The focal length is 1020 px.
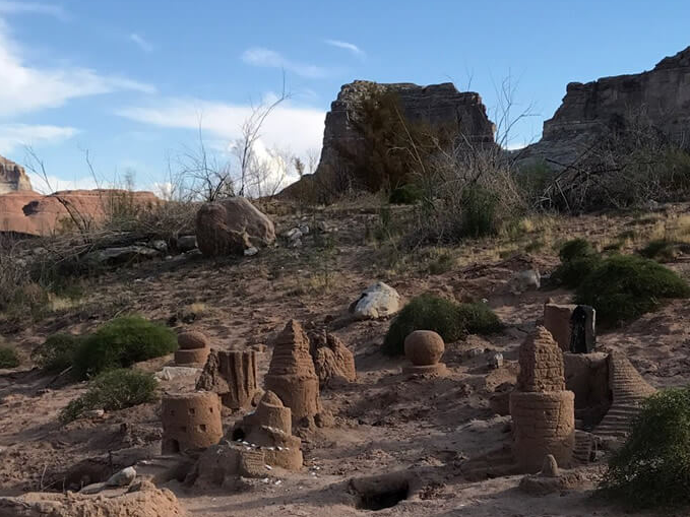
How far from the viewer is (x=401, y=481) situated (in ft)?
23.3

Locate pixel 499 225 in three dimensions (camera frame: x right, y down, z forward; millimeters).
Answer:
(2644, -552, 17432)

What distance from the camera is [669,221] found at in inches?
644

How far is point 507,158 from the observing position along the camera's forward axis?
21798 mm

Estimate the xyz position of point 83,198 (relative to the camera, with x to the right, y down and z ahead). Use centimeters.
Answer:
(-587, -134, 2353)

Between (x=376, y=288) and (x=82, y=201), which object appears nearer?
(x=376, y=288)

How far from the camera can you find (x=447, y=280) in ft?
48.0

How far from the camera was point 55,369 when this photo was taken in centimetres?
1320

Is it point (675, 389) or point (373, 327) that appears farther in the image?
point (373, 327)

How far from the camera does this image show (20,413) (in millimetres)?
11248

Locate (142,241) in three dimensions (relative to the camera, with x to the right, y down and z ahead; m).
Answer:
(-4.03, -0.33, 20.78)

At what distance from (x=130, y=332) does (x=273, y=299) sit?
329 cm

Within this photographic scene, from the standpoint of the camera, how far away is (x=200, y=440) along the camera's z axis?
7.89 m

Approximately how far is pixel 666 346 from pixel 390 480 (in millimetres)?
4310

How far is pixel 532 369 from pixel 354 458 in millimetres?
1603

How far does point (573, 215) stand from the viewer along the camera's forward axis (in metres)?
18.8

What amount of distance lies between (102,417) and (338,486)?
12.8ft

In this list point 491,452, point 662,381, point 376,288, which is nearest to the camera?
point 491,452

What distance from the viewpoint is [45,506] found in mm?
6130

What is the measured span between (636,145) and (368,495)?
16.7 metres

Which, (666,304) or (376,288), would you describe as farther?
(376,288)

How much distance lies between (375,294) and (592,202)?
7.60m

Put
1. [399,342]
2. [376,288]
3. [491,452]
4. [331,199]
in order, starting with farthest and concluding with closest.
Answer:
[331,199], [376,288], [399,342], [491,452]
